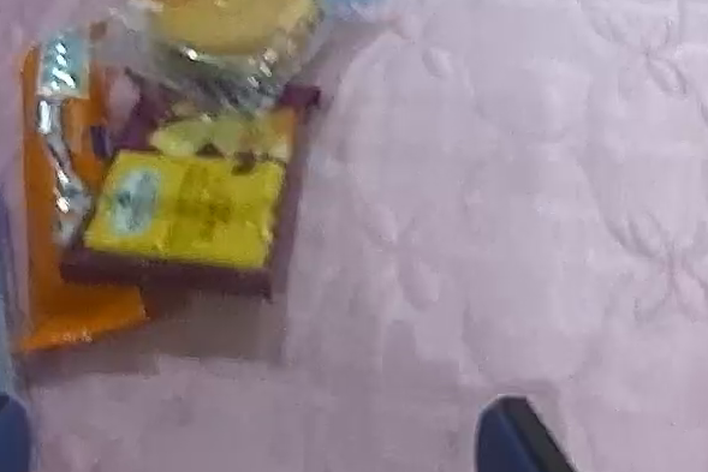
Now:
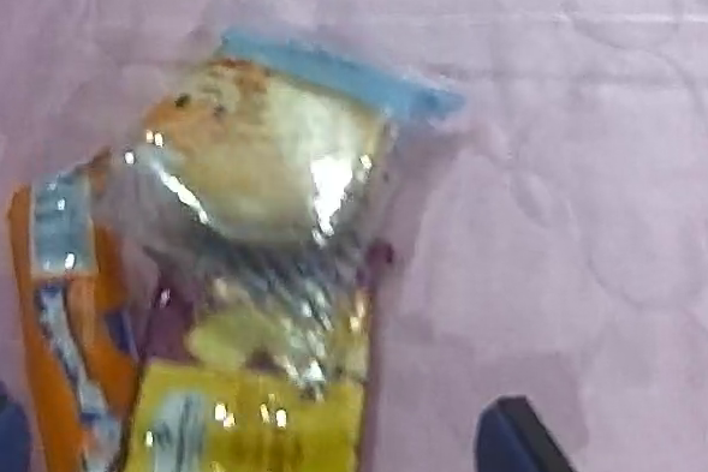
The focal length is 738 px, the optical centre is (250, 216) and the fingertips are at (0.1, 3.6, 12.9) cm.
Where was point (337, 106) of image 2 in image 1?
out of view
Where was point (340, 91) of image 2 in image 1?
out of view
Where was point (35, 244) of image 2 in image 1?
[41, 76]
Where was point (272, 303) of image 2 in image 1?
[219, 113]
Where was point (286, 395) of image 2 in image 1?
[223, 171]
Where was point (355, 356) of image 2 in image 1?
[279, 147]
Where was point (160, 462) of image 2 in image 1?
[120, 217]
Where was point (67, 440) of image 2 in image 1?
[48, 211]
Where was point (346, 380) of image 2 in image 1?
[270, 162]
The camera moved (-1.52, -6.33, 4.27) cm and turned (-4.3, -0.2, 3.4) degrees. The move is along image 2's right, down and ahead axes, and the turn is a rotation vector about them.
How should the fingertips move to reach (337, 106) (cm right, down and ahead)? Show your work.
Same point in image 1: out of view, so can't triangulate
Depth ≈ 17.0 cm
Right of the camera = (x − centre x) × depth ÷ focal length = (337 − 250) × 17.0 ÷ 738 = 2.0 cm
Down from the camera = (y − centre y) × depth ÷ focal length = (106 − 216) × 17.0 ÷ 738 = -2.5 cm
Offset = (right, down, depth) − fingertips = (2.0, -2.5, 17.0) − (0.1, 3.6, 12.9) = (1.9, -6.1, 4.1) cm
Is that point where the fingertips would close? no
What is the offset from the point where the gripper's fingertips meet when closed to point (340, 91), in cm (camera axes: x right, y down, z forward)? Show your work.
Same point in image 1: out of view, so can't triangulate
Depth ≈ 17.3 cm
Right of the camera = (x − centre x) × depth ÷ focal length = (340 − 250) × 17.3 ÷ 738 = 2.1 cm
Down from the camera = (y − centre y) × depth ÷ focal length = (91 − 216) × 17.3 ÷ 738 = -2.9 cm
Offset = (right, down, depth) − fingertips = (2.1, -2.9, 17.3) − (0.1, 3.6, 12.9) = (2.0, -6.5, 4.4) cm
Is that point where the fingertips would close? no
